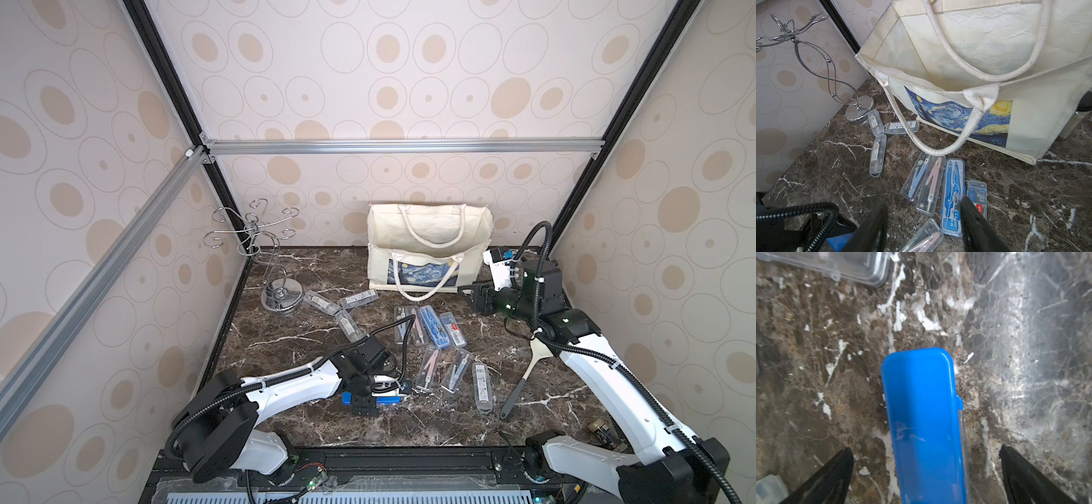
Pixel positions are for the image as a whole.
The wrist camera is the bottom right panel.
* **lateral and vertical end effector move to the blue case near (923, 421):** Left: 0.3cm; up: 1.4cm.
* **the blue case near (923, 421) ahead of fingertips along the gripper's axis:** 1.3cm.
